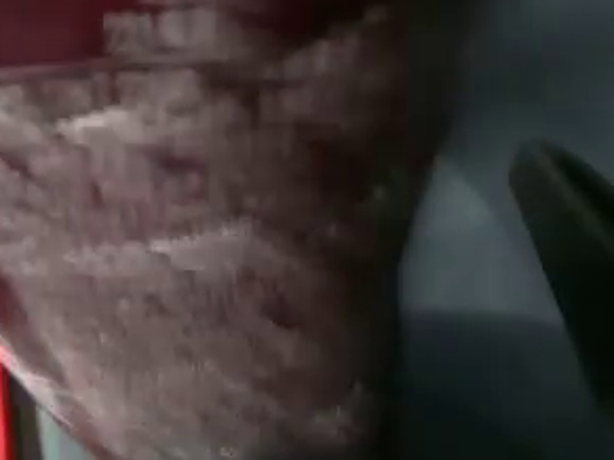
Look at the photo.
more distant: the surface at (515,292) or the surface at (581,108): the surface at (581,108)
the surface at (581,85) vs the surface at (545,372) depth delta: 64 mm
the surface at (488,285) camera distance: 217 mm
depth reading for the surface at (513,307): 214 mm
the surface at (608,72) distance to camera: 270 mm
range the surface at (581,108) to the surface at (515,292): 83 mm
